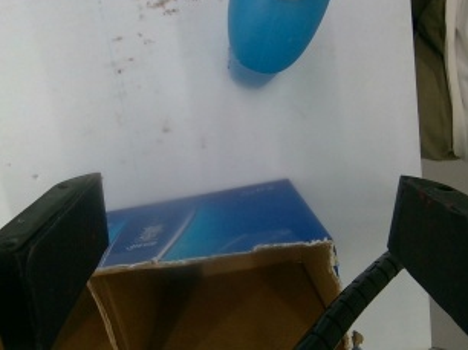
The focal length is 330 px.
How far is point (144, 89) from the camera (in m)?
0.34
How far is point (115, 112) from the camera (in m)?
0.35
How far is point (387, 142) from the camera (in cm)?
34.9
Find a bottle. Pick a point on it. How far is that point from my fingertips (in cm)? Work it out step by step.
Where the fingertips would meet: pixel (242, 189), depth ≈ 11.4 cm
Bottle: pixel (277, 22), depth ≈ 16.9 cm
Ahead = object depth − fingertip depth = 16.9 − 11.4 = 5.5 cm
Right of the fingertips ≈ 2.3 cm
Down from the fingertips ≈ -8.2 cm
Total distance = √(ahead² + right² + down²) = √(5.5² + 2.3² + (-8.2)²) = 10.1 cm
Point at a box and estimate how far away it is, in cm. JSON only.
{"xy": [219, 225], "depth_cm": 24.9}
